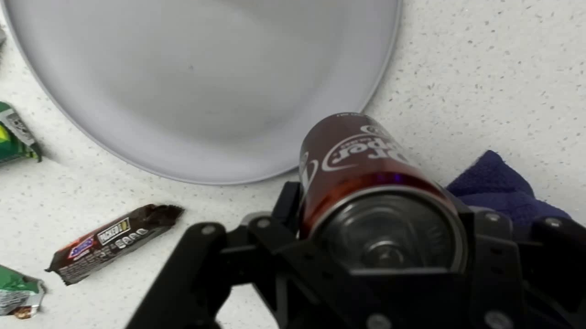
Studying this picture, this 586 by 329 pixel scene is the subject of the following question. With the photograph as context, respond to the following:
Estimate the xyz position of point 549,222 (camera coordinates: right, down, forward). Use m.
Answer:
(0.090, 0.020, 0.119)

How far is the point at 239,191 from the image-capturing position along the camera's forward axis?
0.29 m

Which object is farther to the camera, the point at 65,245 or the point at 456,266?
the point at 65,245

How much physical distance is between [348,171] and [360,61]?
149 mm

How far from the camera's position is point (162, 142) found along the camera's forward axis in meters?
0.27

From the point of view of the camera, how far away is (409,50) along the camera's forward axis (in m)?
0.24

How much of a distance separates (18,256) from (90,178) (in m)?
0.12

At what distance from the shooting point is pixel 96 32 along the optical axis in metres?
0.24

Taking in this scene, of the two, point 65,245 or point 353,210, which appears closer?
point 353,210

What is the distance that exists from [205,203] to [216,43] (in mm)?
136

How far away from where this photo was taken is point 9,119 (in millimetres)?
259

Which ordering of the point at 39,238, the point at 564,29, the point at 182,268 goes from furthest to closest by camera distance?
1. the point at 39,238
2. the point at 564,29
3. the point at 182,268

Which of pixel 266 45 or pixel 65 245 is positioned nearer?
pixel 266 45

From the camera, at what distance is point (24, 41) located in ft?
0.78

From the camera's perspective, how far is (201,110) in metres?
0.26

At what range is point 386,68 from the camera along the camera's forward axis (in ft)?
0.81

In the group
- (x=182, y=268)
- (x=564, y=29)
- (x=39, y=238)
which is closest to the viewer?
(x=182, y=268)

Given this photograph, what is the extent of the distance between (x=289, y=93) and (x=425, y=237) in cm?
17.0

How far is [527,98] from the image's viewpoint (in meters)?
0.26

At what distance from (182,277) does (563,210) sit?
30.8 centimetres

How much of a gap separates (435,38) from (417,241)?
7.19 inches

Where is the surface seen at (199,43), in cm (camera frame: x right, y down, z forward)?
(-6.9, -8.8, 24.3)

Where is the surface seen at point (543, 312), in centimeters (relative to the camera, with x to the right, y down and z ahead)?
(8.0, 4.8, 10.8)
